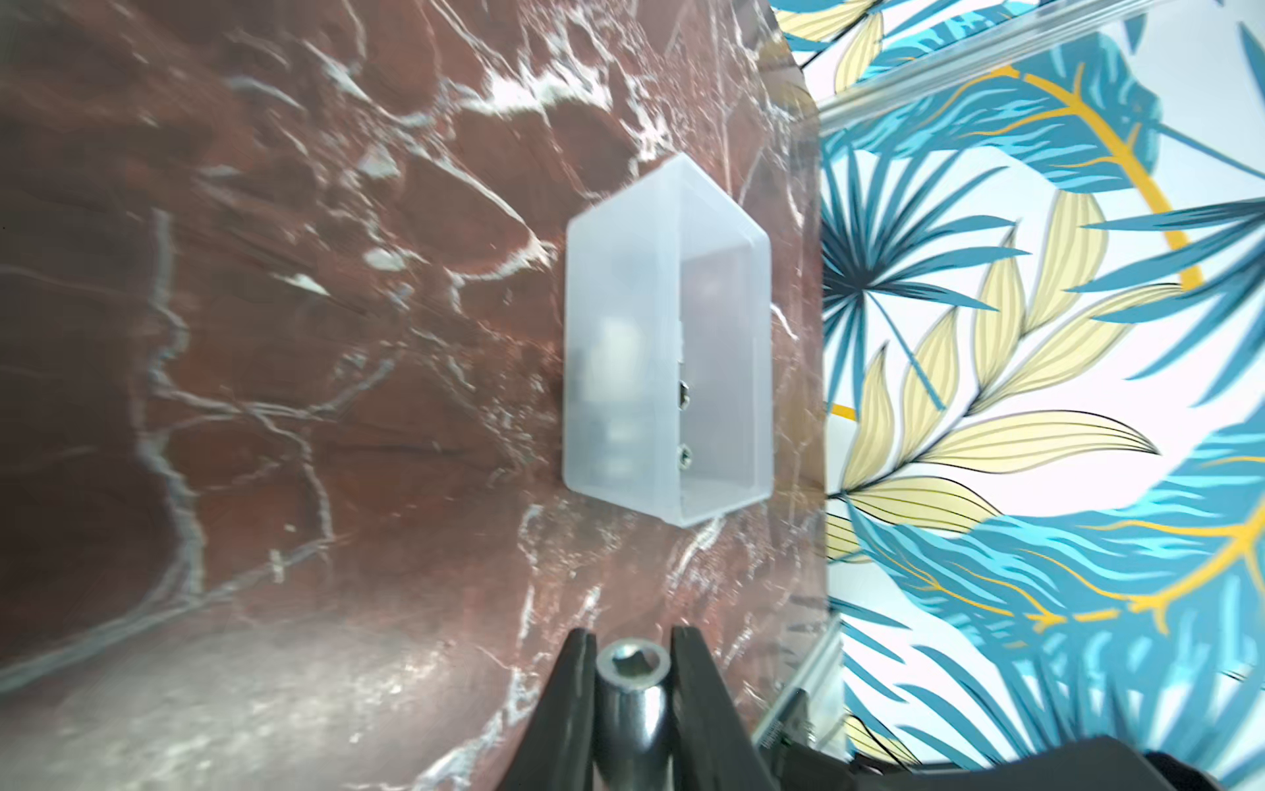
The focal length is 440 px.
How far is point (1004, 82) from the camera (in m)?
0.593
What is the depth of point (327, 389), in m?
0.142
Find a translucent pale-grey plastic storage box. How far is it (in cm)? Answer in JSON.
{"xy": [664, 363], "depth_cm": 18.0}
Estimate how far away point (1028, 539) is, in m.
0.556
